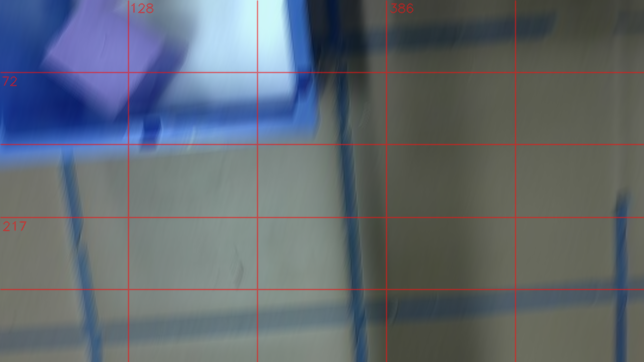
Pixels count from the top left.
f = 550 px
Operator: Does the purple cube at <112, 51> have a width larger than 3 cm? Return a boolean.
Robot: true
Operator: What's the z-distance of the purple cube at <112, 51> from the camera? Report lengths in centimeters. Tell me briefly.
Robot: Approximately 36.6 cm.
